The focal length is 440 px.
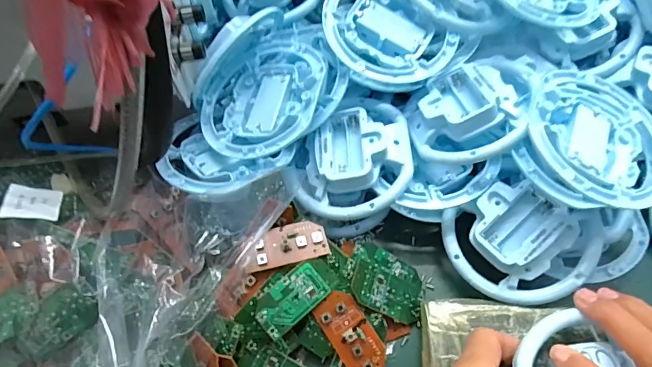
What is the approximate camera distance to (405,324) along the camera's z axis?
317mm

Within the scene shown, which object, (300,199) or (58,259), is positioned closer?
(58,259)

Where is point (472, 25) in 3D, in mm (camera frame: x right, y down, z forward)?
(116, -125, 351)

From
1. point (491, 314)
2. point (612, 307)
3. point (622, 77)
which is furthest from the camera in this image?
point (622, 77)

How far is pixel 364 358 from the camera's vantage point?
299 mm

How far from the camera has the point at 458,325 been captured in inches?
11.80

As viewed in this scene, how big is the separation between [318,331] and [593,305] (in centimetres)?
17.4

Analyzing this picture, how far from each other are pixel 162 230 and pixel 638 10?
0.40 metres

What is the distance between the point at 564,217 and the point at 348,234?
0.15 metres

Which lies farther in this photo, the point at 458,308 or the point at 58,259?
the point at 458,308

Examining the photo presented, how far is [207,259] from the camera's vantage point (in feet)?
0.82

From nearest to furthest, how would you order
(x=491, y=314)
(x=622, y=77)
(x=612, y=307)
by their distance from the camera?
1. (x=612, y=307)
2. (x=491, y=314)
3. (x=622, y=77)

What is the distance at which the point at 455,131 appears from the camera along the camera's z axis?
32.1cm

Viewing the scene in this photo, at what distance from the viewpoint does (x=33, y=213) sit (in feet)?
0.89

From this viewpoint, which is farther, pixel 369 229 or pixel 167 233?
pixel 369 229

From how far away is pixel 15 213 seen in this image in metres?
0.27

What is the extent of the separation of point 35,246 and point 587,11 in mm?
414

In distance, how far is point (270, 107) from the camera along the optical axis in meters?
0.34

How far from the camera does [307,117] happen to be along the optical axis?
0.32 meters

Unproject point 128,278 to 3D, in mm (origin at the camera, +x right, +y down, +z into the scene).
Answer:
(-118, 57, 264)

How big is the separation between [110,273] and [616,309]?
295mm

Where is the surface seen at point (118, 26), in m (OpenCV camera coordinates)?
(-0.064, -0.049, 0.138)
